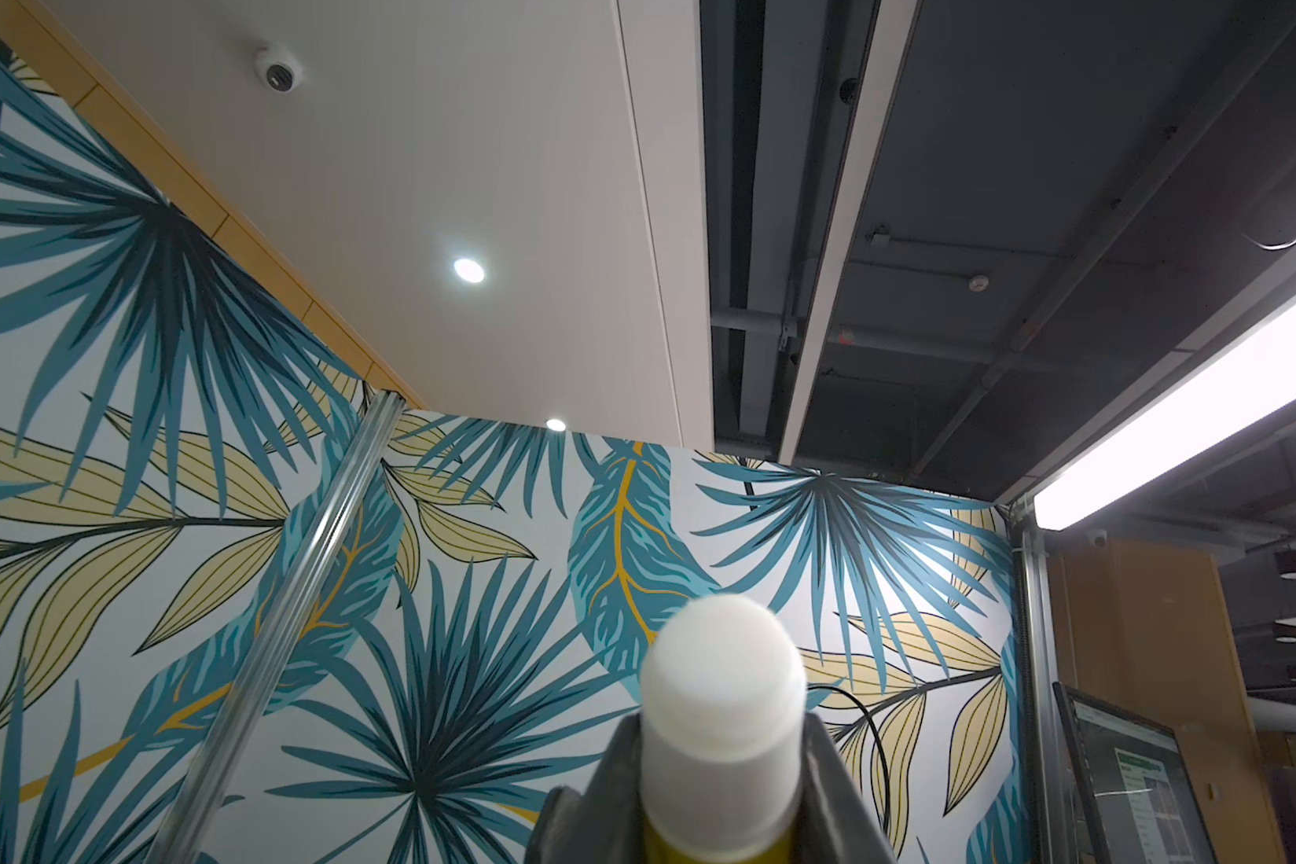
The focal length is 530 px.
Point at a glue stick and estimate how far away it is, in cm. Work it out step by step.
Location: (721, 674)
Edge pixels: (641, 751), (800, 752)
Size in pixels = √((800 − 641)² + (752 − 751)²) = 159 px
True size ≈ 2.1 cm
Distance from the camera = focal length × true size ÷ size in pixels = 530 × 2.1 ÷ 159 = 7.0 cm
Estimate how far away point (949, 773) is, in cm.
66.6
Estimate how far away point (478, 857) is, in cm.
62.6
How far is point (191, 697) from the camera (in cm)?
63.4
